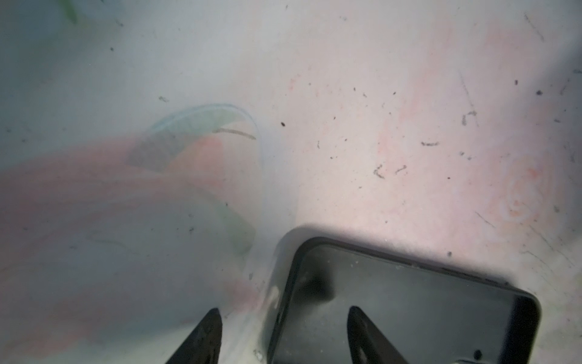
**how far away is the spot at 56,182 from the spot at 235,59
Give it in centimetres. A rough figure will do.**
9

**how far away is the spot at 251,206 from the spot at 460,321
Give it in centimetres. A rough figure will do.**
14

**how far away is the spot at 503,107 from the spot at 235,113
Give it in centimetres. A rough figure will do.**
14

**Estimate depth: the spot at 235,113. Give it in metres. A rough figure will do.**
0.09

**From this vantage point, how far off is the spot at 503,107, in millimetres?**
107

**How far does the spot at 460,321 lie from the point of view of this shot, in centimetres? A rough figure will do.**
12

